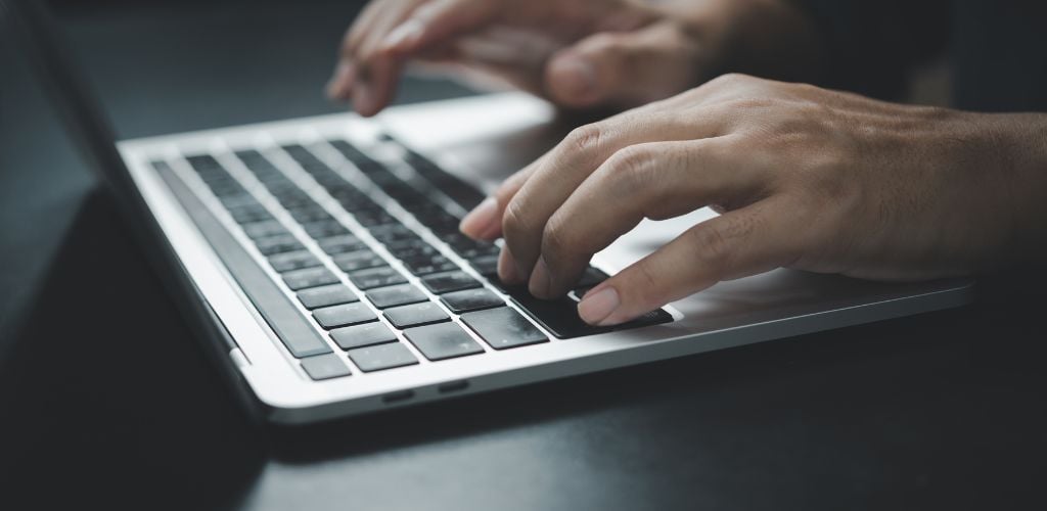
How much distance separates the camera from the laptop keyboard in millimeters? Roughly is fine. around 575 mm
